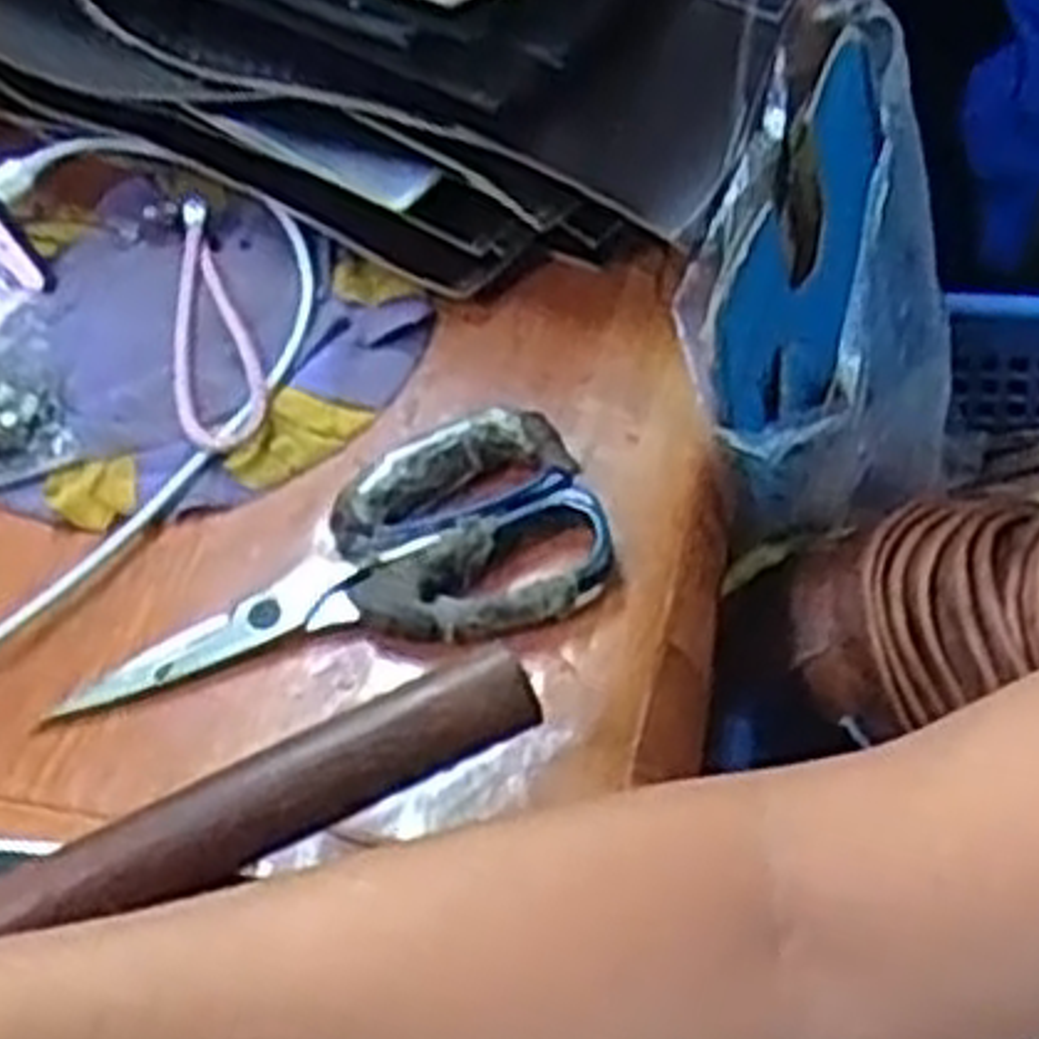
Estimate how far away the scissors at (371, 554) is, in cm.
50.1
